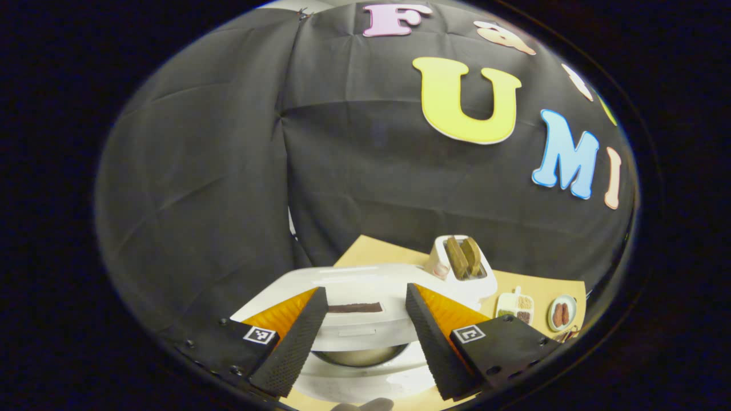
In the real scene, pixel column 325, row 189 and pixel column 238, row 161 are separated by 0.39 metres, point to point.
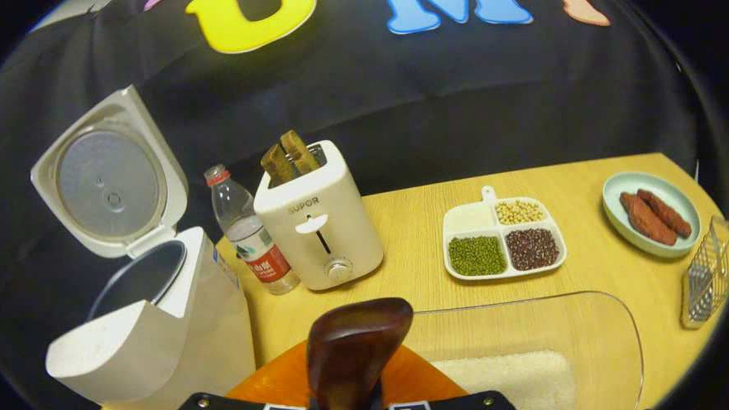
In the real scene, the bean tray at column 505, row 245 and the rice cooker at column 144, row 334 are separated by 0.39 metres, point to point.
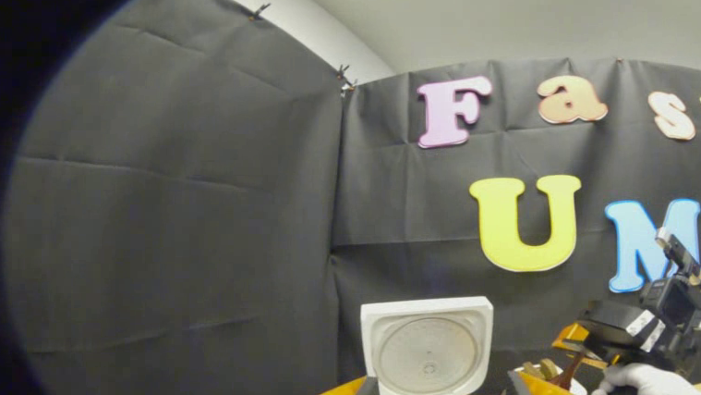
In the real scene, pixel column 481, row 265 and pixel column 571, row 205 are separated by 0.38 metres, point to point.
